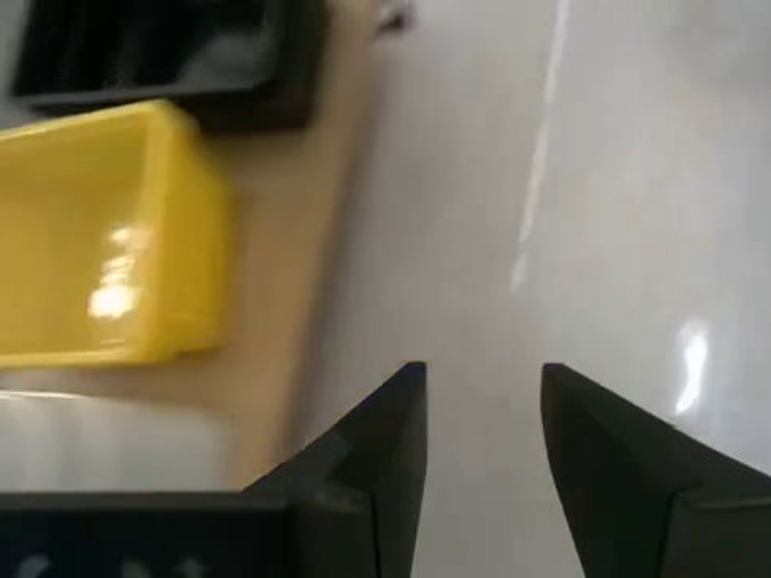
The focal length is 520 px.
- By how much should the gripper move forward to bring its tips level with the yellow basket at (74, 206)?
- 20.7 centimetres
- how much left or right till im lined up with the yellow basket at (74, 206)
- left: 22.6 centimetres
